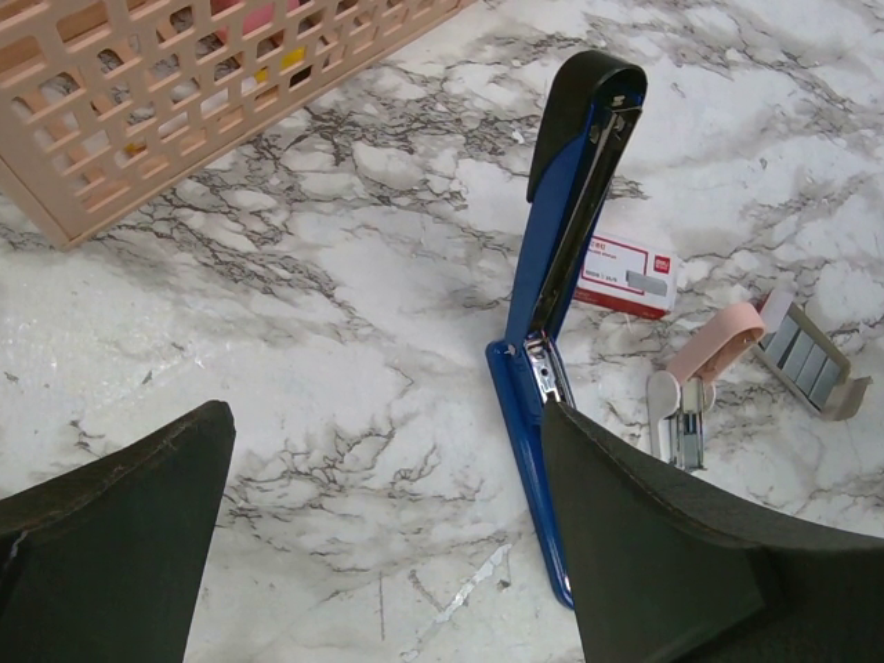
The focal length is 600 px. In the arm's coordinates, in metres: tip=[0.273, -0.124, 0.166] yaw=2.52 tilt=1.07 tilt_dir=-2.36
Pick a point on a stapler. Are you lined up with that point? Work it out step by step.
Stapler: at (597, 89)
Where the gripper would land, going straight down: (304, 430)
Error right in the image ≈ 0.076 m
Error up in the image ≈ 0.111 m
Image right, in the arm's axes = (cos(yaw), sin(yaw)) = (cos(2.52), sin(2.52)) = (-0.813, 0.582)
Image up, in the arm's axes = (-sin(yaw), cos(yaw)) = (-0.582, -0.813)
Move = error right × image right + error up × image up = 0.076 × (-0.813, 0.582) + 0.111 × (-0.582, -0.813) = (-0.126, -0.046) m
Target = tip + move = (0.273, -0.124) + (-0.126, -0.046) = (0.147, -0.170) m
Length of the move = √((-0.126)² + (-0.046)²) = 0.134 m
Lined up (within 0.02 m)? 0.134 ≥ 0.02, so no
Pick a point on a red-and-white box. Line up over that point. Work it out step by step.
Red-and-white box: at (626, 283)
Where the gripper would land, going straight down: (304, 430)
Error right in the image ≈ 0.177 m
Error up in the image ≈ 0.083 m
Image right, in the arm's axes = (cos(yaw), sin(yaw)) = (cos(2.52), sin(2.52)) = (-0.813, 0.582)
Image up, in the arm's axes = (-sin(yaw), cos(yaw)) = (-0.582, -0.813)
Move = error right × image right + error up × image up = 0.177 × (-0.813, 0.582) + 0.083 × (-0.582, -0.813) = (-0.192, 0.036) m
Target = tip + move = (0.273, -0.124) + (-0.192, 0.036) = (0.081, -0.088) m
Length of the move = √((-0.192)² + 0.036²) = 0.195 m
Lined up already (within 0.02 m)? 0.195 ≥ 0.02, so no
